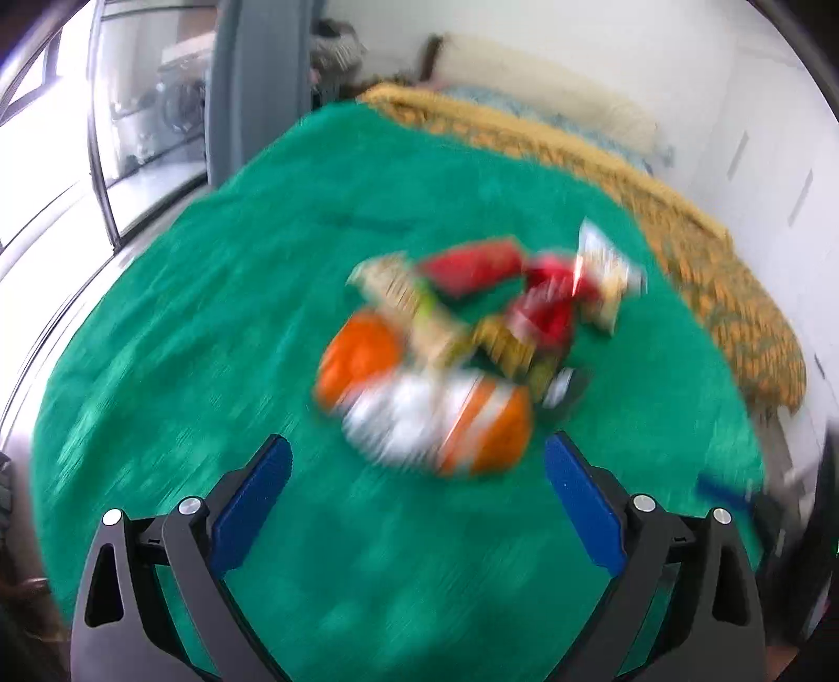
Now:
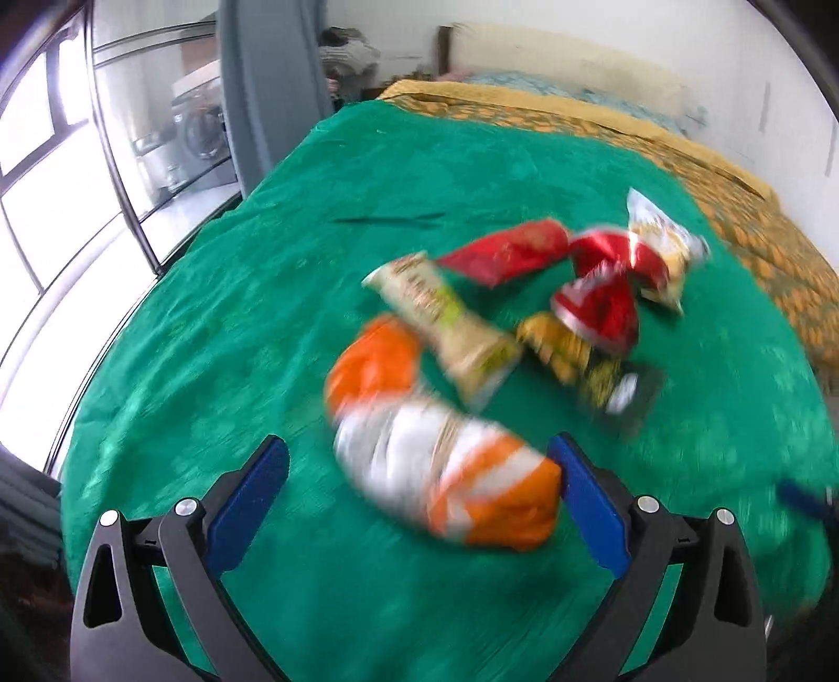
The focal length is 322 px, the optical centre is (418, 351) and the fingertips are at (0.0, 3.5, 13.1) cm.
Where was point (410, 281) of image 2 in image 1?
[395, 279]
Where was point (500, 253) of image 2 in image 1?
[464, 265]
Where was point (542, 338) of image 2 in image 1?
[493, 343]
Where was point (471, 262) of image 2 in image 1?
[439, 270]
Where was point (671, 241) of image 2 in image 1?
[613, 270]
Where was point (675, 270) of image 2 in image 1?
[613, 295]
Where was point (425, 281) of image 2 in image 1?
[404, 282]
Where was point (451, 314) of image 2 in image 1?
[427, 311]
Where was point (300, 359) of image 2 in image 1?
[289, 339]
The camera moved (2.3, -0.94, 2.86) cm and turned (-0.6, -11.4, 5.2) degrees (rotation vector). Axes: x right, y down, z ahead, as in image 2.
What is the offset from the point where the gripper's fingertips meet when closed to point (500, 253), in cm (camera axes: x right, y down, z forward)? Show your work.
In image 1: (464, 265)
Lens distortion: too large to triangulate
Depth by eye: about 17.1 cm
Right of the camera: about 4.6 cm
Down from the camera: about -5.5 cm
Offset = (right, down, depth) - fingertips = (4.6, -5.5, 17.1) - (0.0, 3.5, 13.1) = (4.6, -9.0, 4.0) cm
Would closing now pinch that exact spot? no
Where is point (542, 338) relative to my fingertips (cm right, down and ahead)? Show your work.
In image 1: (493, 343)
Lens distortion: too large to triangulate
Depth by eye: about 14.7 cm
Right of the camera: about 6.0 cm
Down from the camera: about -0.6 cm
Offset = (right, down, depth) - fingertips = (6.0, -0.6, 14.7) - (0.0, 3.5, 13.1) = (6.0, -4.1, 1.6) cm
Would closing now pinch that exact spot? no
